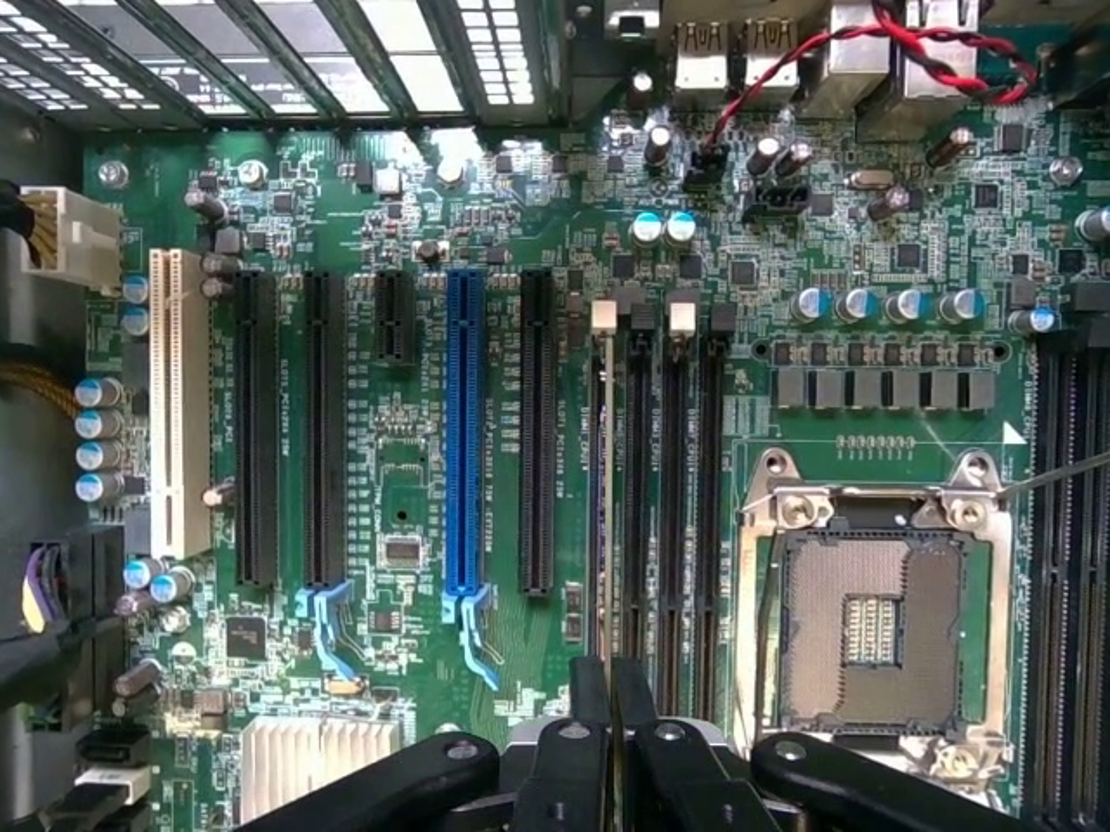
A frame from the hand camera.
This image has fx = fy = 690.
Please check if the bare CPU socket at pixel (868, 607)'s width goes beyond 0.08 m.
No
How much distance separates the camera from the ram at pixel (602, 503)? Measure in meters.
It's 0.195 m away.
